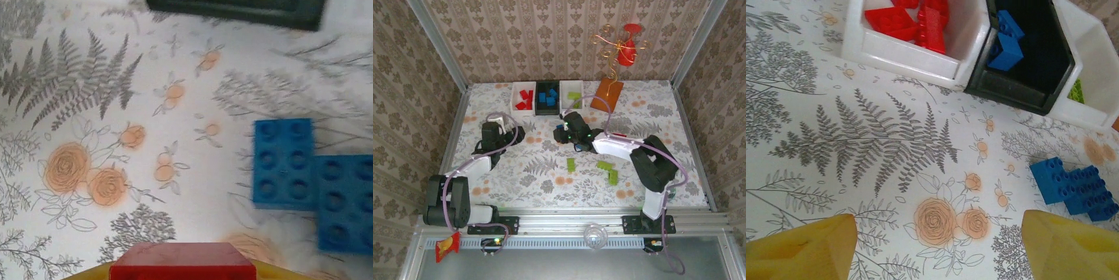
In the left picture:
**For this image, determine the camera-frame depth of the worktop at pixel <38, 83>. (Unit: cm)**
28.0 cm from the camera.

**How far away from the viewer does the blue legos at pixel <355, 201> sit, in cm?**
15.0 cm from the camera.

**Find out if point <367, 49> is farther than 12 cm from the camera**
yes

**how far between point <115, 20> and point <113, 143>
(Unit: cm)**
My estimate is 11.8 cm.

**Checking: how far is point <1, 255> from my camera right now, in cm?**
It's roughly 22.3 cm from the lens.

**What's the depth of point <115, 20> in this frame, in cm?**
Point <115, 20> sits about 28.0 cm away.

